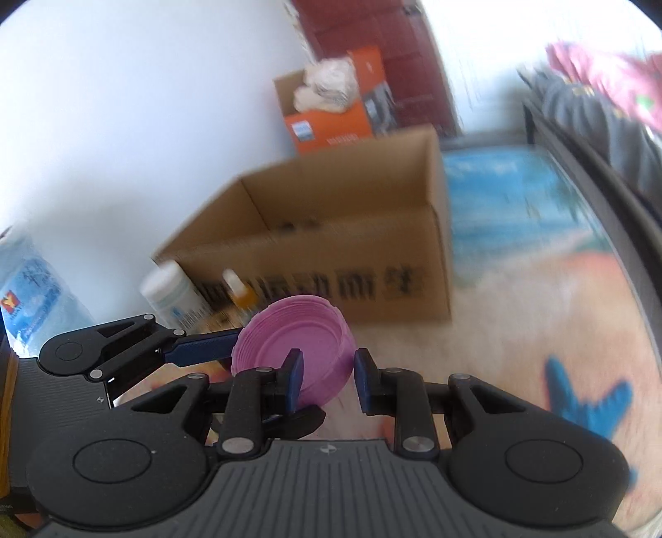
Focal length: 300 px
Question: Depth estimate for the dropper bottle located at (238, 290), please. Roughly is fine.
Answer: In this image, the depth of the dropper bottle located at (238, 290) is roughly 25 cm.

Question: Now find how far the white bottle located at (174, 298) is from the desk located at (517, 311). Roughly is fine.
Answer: The direct distance between the desk located at (517, 311) and the white bottle located at (174, 298) works out to 32 cm.

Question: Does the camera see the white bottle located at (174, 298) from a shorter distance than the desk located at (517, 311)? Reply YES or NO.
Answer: NO

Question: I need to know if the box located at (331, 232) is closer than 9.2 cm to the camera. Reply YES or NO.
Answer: NO

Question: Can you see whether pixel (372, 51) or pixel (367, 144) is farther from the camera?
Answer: Between pixel (372, 51) and pixel (367, 144), the object deeper in the scene is pixel (372, 51).

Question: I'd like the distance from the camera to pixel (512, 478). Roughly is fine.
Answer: The photo places pixel (512, 478) at a depth of 4 cm.

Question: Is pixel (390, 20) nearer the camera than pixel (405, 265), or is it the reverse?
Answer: In the comparison between pixel (390, 20) and pixel (405, 265), the closer to the camera is pixel (405, 265).

